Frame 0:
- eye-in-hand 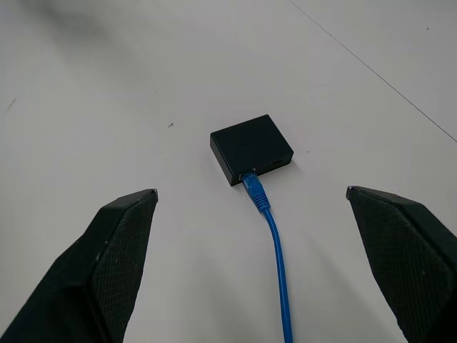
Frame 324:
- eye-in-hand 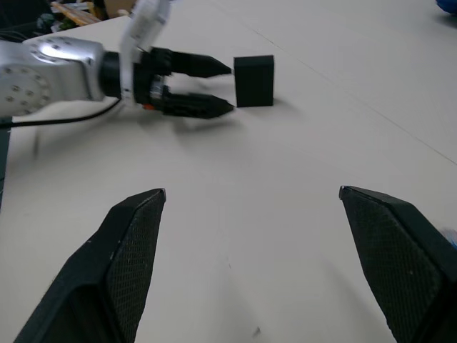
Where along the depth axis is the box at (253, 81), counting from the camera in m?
0.312

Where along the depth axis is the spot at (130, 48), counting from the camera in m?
0.270

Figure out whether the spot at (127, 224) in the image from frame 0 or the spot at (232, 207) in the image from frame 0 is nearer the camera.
spot at (127, 224) in the image from frame 0

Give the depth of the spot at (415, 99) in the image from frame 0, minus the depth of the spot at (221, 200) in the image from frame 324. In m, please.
0.047

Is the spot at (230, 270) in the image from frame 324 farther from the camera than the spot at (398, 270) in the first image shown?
Yes

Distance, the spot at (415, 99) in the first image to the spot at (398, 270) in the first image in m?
0.285

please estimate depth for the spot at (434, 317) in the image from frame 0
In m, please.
0.060

